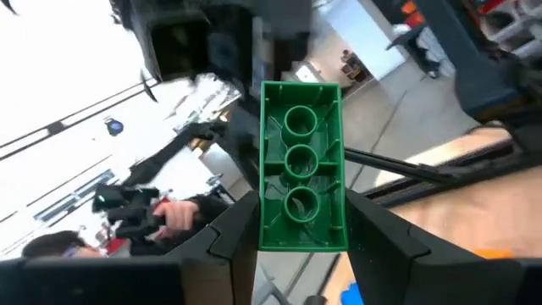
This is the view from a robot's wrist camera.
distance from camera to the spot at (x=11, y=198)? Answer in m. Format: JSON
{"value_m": 2.807}
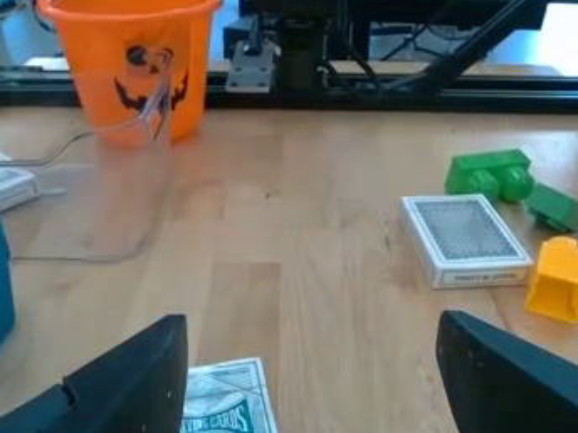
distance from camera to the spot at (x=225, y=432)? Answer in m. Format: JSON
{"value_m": 0.248}
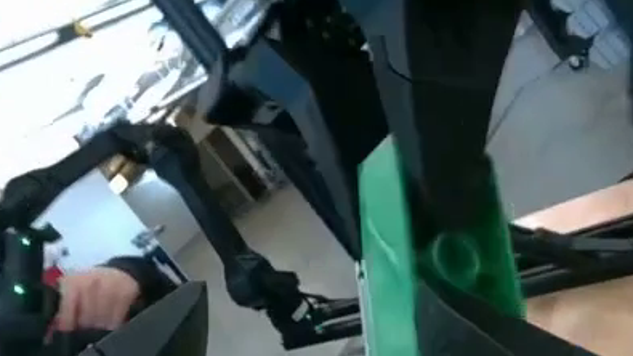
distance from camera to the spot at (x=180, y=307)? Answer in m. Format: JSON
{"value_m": 0.087}
